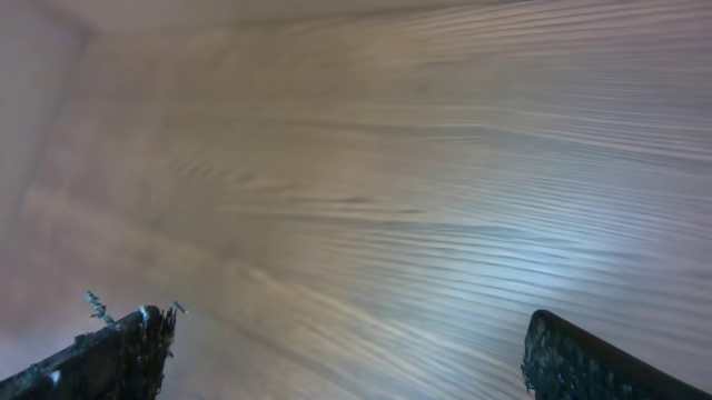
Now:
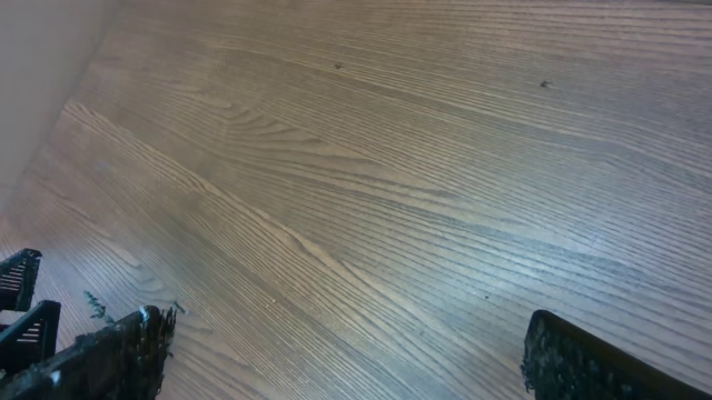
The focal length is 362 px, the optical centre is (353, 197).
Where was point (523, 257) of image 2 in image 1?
[431, 238]
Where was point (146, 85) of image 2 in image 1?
[98, 159]
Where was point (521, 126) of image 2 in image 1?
[411, 127]
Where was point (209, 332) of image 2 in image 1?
[183, 373]
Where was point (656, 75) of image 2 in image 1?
[505, 63]
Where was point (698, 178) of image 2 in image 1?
[550, 140]
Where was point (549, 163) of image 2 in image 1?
[438, 154]
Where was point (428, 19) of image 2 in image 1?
[325, 53]
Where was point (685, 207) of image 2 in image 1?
[546, 166]
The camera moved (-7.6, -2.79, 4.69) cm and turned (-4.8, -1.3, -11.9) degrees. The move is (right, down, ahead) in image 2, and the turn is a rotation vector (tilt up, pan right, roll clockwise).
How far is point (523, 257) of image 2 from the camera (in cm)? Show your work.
Same point in image 1: (431, 238)
Lens distortion: small
Corrected for the turn = (431, 238) rotated by (4.8, 1.3, 11.9) degrees = (432, 224)
Shift in x = 432 - 523 = -91 px
Pixels from centre = 432 - 353 = 79 px
Depth = (focal length * move right - pixels from centre * move ahead) / shift = (362 * (-7.6) - 79 * 4.69) / (-91) = (-2751.2 - 370.51) / (-91) = -3121.71 / (-91) = 34.3 cm
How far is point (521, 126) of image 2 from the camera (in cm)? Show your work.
Same point in image 1: (411, 127)
Lens distortion: small
Corrected for the turn = (411, 127) rotated by (4.8, 1.3, 11.9) degrees = (437, 110)
Shift in x = 437 - 521 = -84 px
Pixels from centre = 437 - 353 = 84 px
Depth = (focal length * move right - pixels from centre * move ahead) / shift = (362 * (-7.6) - 84 * 4.69) / (-84) = (-2751.2 - 393.96) / (-84) = -3145.16 / (-84) = 37.4 cm
